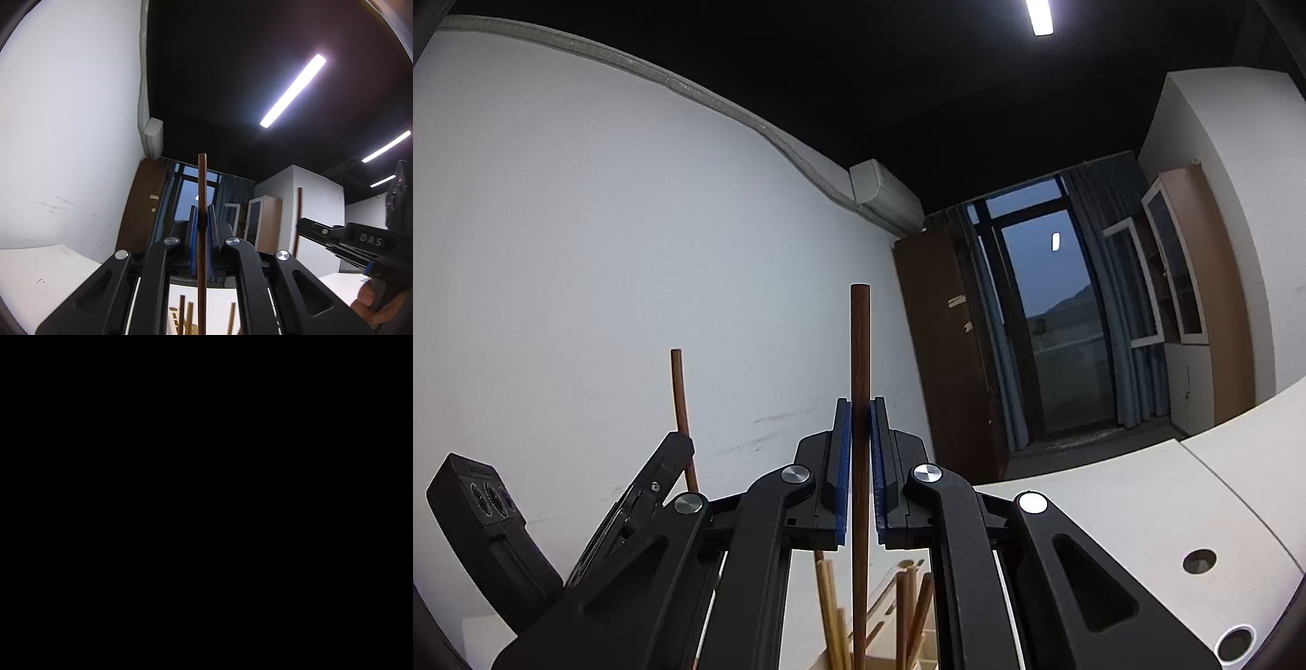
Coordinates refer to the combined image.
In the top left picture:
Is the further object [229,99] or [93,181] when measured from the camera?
[229,99]

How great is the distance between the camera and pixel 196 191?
3.456 metres

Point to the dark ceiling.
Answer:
(232, 64)

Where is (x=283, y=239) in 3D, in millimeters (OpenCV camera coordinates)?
(1188, 998, 2040)

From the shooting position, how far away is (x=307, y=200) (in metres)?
2.170

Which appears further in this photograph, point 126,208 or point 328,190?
point 328,190

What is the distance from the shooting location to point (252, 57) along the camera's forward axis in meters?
1.159

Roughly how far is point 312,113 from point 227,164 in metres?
2.037

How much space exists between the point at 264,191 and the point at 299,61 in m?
2.554

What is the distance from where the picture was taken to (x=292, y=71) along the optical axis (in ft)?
3.734

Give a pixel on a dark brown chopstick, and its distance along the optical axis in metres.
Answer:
[202,185], 0.122 metres

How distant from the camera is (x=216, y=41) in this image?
3.525 feet

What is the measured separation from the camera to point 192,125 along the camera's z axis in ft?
8.017

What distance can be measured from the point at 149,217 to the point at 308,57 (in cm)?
258.4

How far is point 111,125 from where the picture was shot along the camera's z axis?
1089 millimetres

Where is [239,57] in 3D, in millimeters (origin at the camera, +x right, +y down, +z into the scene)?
(341, -1125, 1204)

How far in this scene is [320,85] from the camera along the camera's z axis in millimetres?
1152

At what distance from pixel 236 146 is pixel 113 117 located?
206.7 cm

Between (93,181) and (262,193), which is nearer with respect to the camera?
(93,181)
